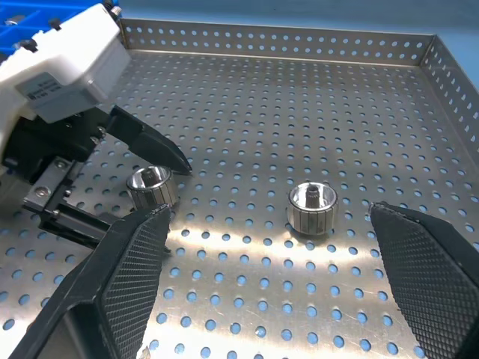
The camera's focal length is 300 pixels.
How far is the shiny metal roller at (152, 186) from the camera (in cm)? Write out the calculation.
Physical size ≈ 3.5 cm
Endpoints: (129, 191), (174, 183)
Size in the image = √((174 - 129)² + (191 - 183)²) = 46 px
Depth = focal length × physical size / size in the image = 300 × 3.5 / 46 = 22.8 cm
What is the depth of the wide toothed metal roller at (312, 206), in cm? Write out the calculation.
Physical size ≈ 3.9 cm
Endpoints: (312, 182), (312, 234)
Size in the image = 234 - 182 = 52 px
Depth = focal length × physical size / size in the image = 300 × 3.9 / 52 = 22.5 cm
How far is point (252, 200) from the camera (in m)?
0.26
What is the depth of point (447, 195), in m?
0.26
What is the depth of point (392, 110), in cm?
34.4
